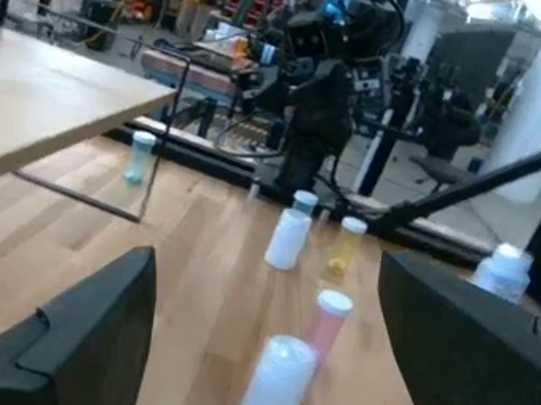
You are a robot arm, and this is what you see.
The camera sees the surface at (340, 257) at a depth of 60.8 centimeters.
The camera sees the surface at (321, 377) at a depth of 41.1 centimeters.
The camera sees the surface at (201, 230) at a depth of 58.2 centimeters.
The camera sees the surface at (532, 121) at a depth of 388.4 centimeters.
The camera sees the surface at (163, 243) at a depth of 52.1 centimeters.
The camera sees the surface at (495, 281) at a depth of 61.8 centimeters.
